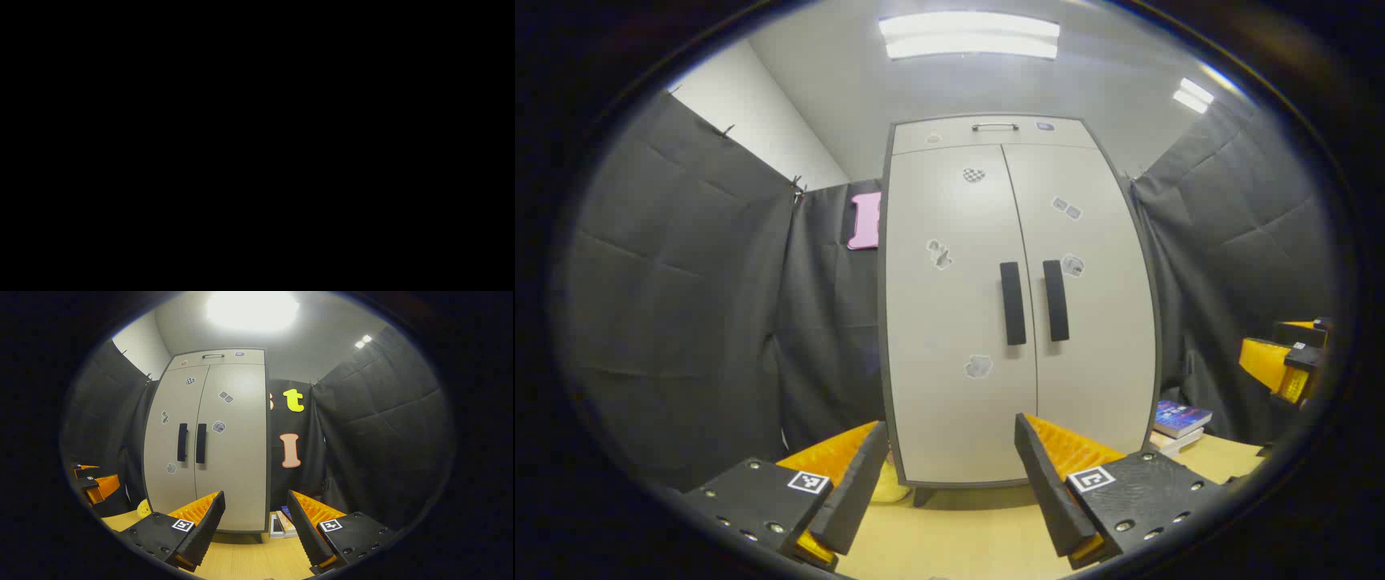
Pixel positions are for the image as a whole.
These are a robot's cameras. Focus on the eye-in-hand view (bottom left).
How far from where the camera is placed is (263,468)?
42.1 cm

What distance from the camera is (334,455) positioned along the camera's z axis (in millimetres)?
825

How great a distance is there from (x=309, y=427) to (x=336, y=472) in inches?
21.35

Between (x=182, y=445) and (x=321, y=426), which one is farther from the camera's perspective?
(x=321, y=426)

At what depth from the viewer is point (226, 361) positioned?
481 millimetres

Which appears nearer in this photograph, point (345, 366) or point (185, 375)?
point (185, 375)

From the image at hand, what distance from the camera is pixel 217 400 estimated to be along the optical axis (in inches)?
17.49

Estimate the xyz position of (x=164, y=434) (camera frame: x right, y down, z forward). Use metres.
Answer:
(-0.355, -0.016, 0.404)

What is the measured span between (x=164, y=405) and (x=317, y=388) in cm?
120.9

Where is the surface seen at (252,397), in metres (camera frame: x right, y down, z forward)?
(-0.018, -0.175, 0.459)

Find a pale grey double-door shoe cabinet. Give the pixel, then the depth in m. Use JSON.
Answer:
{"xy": [232, 452], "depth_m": 0.421}

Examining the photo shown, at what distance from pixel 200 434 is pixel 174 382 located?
329mm

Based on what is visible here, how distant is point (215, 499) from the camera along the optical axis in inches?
4.88

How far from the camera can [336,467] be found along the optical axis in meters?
0.800

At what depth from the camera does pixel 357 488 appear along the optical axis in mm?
587

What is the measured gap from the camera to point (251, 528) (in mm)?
384

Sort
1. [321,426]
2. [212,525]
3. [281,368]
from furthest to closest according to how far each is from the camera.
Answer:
[281,368], [321,426], [212,525]
